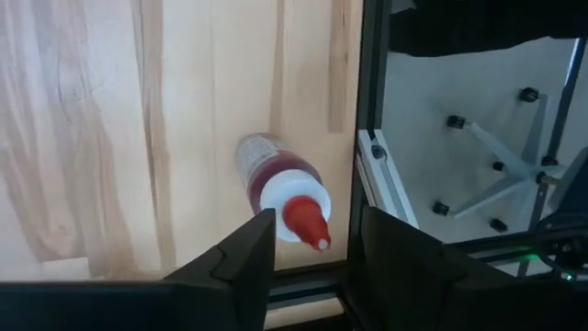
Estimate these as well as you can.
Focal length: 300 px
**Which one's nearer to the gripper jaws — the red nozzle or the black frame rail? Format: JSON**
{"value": "red nozzle"}

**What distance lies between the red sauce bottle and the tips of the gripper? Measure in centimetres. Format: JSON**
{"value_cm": 3.1}

